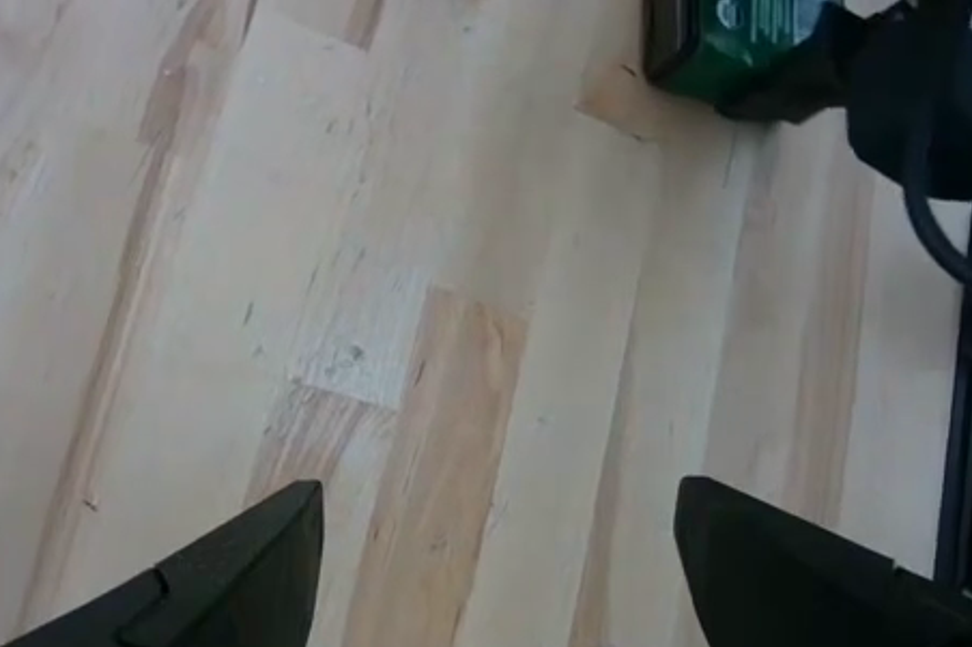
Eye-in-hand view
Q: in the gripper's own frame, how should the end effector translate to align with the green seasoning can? Right by 10.2 centimetres and up by 9.4 centimetres.
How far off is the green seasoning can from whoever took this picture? 28.1 centimetres.
